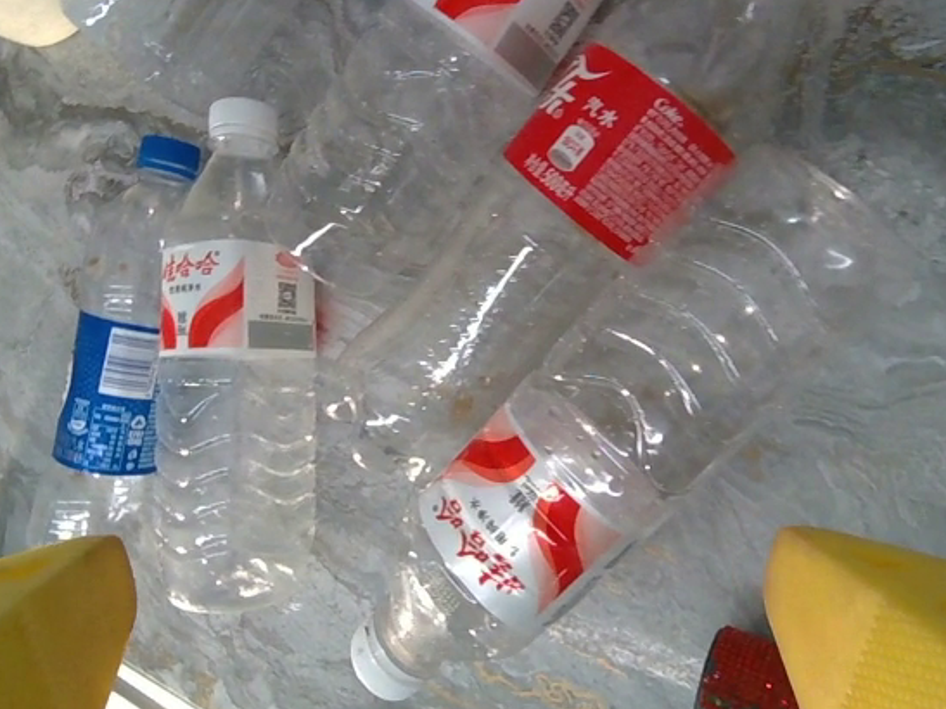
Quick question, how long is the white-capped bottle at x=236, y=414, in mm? The estimated length of the white-capped bottle at x=236, y=414 is 238 millimetres.
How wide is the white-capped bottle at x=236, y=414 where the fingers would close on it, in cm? To grasp the white-capped bottle at x=236, y=414, the gripper must open about 6.7 centimetres.
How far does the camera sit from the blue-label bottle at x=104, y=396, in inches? The blue-label bottle at x=104, y=396 has a depth from the camera of 13.0 inches.
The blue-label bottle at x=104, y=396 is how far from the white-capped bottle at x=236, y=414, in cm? In the real scene, the white-capped bottle at x=236, y=414 and the blue-label bottle at x=104, y=396 are separated by 8.6 centimetres, point to point.
